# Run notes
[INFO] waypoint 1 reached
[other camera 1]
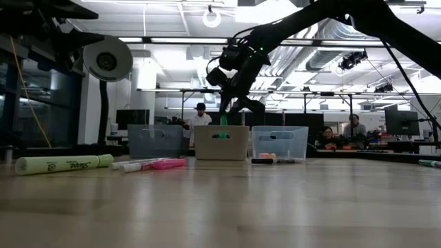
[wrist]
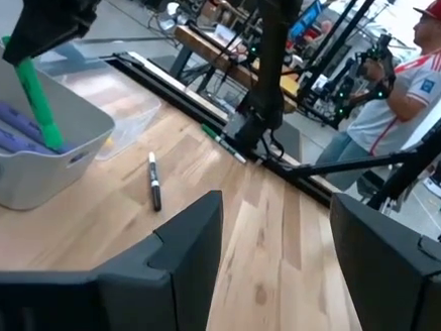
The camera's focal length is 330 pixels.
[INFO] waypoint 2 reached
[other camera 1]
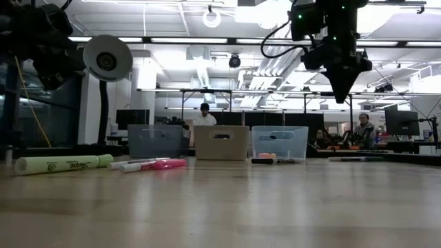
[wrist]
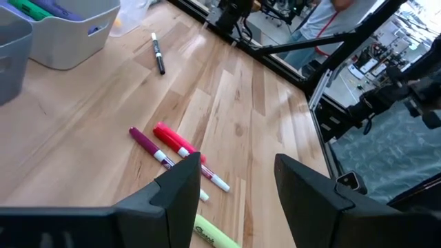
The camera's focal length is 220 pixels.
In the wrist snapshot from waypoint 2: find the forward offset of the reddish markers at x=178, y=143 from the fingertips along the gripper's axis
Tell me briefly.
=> That'd be 0.203 metres.
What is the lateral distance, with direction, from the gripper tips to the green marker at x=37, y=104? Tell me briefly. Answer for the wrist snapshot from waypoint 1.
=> Just about 0.255 metres left.
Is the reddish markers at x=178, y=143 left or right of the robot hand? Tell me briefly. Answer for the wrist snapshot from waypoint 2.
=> I'd say left.
